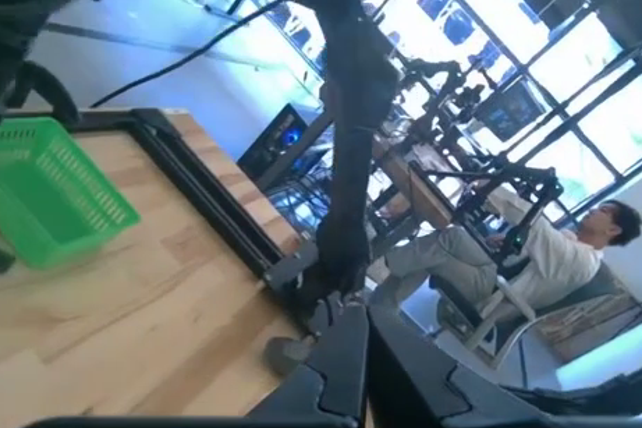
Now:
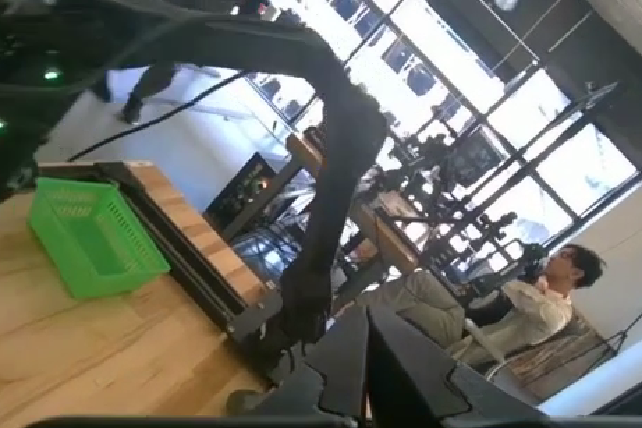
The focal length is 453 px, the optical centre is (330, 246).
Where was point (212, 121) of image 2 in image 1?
[242, 72]
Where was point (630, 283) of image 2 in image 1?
out of view
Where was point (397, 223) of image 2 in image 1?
[431, 178]
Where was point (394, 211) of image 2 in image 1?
[428, 165]
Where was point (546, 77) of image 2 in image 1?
[597, 22]
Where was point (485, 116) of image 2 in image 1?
[526, 66]
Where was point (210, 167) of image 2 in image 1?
[242, 117]
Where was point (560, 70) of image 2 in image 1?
[614, 13]
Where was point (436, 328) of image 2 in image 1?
[467, 284]
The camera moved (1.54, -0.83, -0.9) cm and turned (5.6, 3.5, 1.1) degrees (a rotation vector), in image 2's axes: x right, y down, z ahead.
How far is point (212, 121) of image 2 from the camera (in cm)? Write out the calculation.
Match in image 1: (242, 72)
Lens distortion: small
Corrected for the turn = (242, 72) rotated by (-5.6, -3.5, -1.1) degrees = (213, 121)
Shift in x = 213 − 212 = 1 px, too small to triangulate
Depth by eye ≈ 375.9 cm
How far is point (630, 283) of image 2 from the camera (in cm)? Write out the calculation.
Match in image 1: out of view, so can't triangulate
Depth by eye ≈ 391.1 cm
